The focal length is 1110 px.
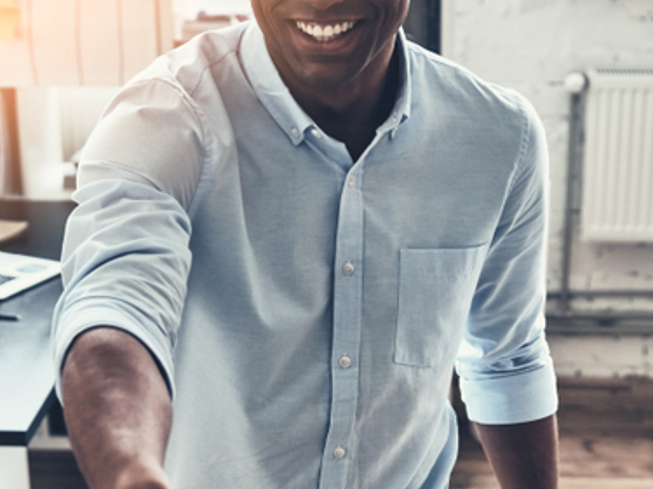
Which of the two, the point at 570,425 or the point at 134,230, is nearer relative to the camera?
the point at 134,230

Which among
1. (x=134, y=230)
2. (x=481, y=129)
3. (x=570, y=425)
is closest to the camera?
(x=134, y=230)

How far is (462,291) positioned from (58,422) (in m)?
2.15

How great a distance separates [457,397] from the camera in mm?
3538

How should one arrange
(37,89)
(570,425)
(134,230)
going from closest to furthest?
(134,230) → (37,89) → (570,425)

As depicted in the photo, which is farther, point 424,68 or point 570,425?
point 570,425

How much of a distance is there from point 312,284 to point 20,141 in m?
2.07

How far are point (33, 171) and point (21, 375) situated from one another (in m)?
1.28

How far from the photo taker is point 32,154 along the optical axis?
3.10m

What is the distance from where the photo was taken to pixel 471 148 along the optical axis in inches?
51.8

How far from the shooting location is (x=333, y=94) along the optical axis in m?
1.23

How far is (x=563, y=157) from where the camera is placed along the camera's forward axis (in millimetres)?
3822

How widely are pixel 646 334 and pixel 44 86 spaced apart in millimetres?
2307

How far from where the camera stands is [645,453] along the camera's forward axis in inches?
132

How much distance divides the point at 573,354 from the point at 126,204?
3138mm

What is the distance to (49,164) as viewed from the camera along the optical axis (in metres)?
3.15

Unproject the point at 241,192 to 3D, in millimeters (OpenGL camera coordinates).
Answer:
(-91, 54, -1187)

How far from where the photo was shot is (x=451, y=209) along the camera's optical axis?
1.29 m

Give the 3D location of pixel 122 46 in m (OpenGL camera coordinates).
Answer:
(-0.49, 0.47, -2.71)

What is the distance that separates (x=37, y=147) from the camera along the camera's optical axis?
310cm

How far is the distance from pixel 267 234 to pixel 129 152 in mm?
174

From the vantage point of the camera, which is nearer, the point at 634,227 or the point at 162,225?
the point at 162,225

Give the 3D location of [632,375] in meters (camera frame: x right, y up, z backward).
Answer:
(1.10, -0.47, -3.96)
